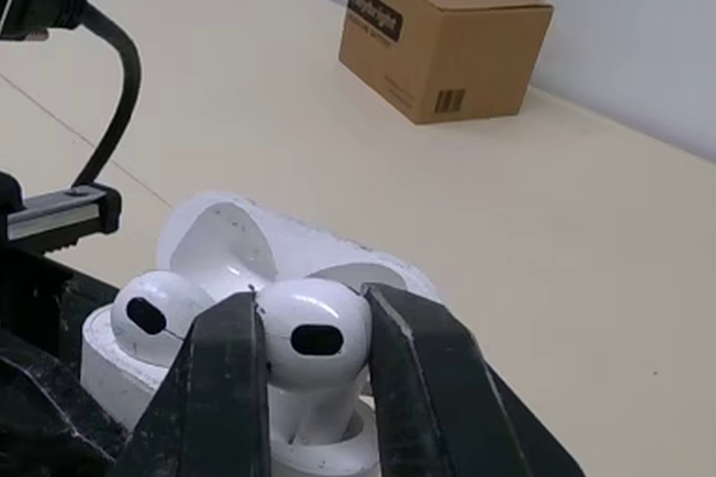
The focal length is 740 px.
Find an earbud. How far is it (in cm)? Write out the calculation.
Pixel: (152, 313)
Endpoints: (127, 354), (180, 276)
Size in pixels = √((180 - 127)² + (354 - 276)²) = 94 px
Actual size ≈ 1.4 cm
Distance from the camera = focal length · actual size / size in pixels = 740 · 1.4 / 94 = 11.0 cm
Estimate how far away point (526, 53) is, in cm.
56.0
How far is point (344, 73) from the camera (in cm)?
62.3
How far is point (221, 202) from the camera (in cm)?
12.3
